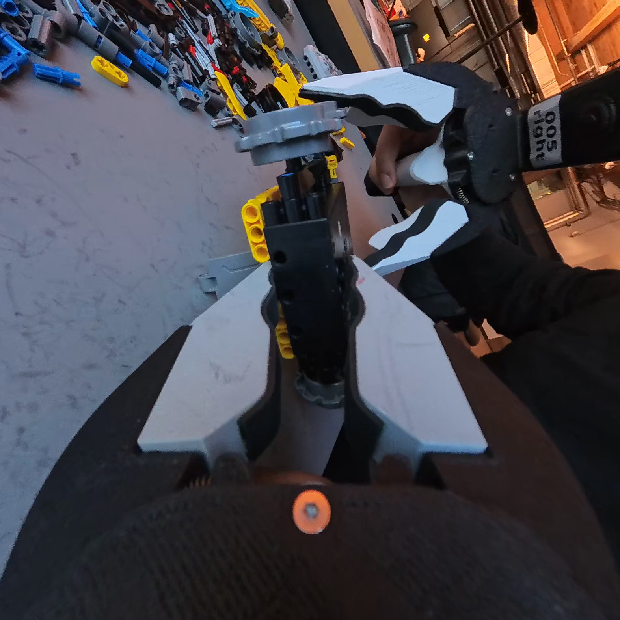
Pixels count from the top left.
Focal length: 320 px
The camera sees the grey table located at column 59, row 239 at a depth of 4.5 inches.
Taking depth into account, point column 303, row 536 and point column 152, row 92 are 8.7 inches apart.
The camera is separated from point column 246, row 47 by 11.2 inches.
Comparing point column 303, row 536 with point column 16, row 445, the nearer to the camera is point column 303, row 536.
